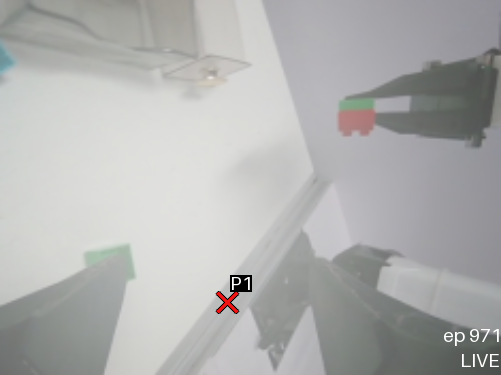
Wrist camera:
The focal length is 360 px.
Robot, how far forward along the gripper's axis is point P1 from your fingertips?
12.7 cm
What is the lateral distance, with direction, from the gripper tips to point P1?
right: 0.3 cm
